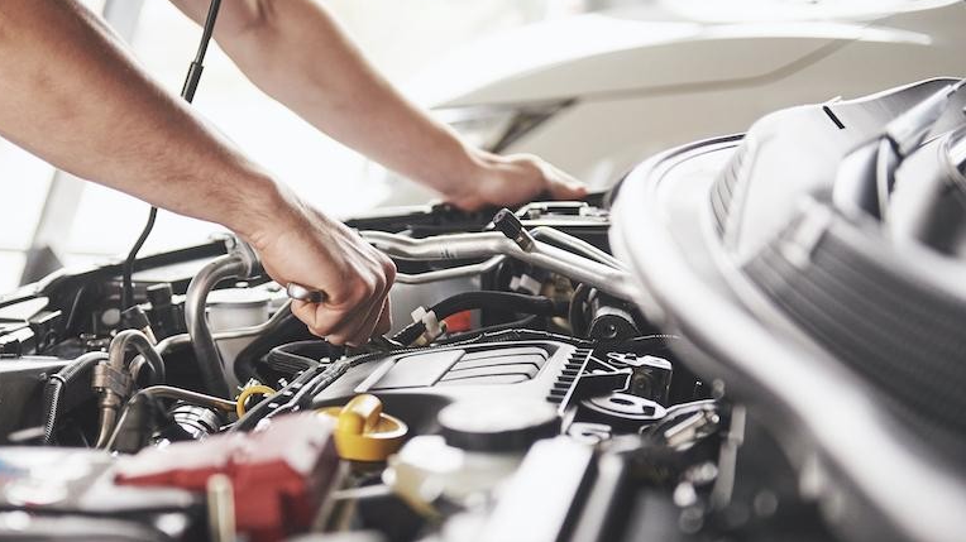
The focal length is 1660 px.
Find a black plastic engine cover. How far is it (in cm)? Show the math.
Position in the image: (460, 377)
Endpoints: (316, 397), (587, 361)
Span in the image = sqrt((587 - 316)**2 + (397 - 361)**2) = 273 px
Physical span ~ 19.5 cm
Distance = focal length * physical span / span in the image = 1660 * 19.5 / 273 = 118.6 cm
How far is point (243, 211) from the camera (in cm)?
129.8
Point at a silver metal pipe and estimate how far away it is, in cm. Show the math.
Position in the image: (515, 252)
Endpoints: (360, 234), (631, 279)
Span in the image = sqrt((631 - 360)**2 + (279 - 234)**2) = 275 px
Physical span ~ 23.0 cm
Distance = focal length * physical span / span in the image = 1660 * 23.0 / 275 = 138.8 cm
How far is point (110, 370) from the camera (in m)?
1.24
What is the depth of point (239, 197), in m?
1.29
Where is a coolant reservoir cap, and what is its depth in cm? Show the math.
Position in the image: (497, 425)
Endpoints: (439, 427), (558, 422)
Span in the image = sqrt((558 - 439)**2 + (427 - 422)**2) = 119 px
Physical span ~ 7.2 cm
Distance = focal length * physical span / span in the image = 1660 * 7.2 / 119 = 100.4 cm
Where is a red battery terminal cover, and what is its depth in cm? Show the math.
Position in the image: (253, 469)
Endpoints: (116, 469), (334, 474)
Span in the image = sqrt((334 - 116)**2 + (474 - 469)**2) = 218 px
Physical span ~ 12.1 cm
Distance = focal length * physical span / span in the image = 1660 * 12.1 / 218 = 92.1 cm
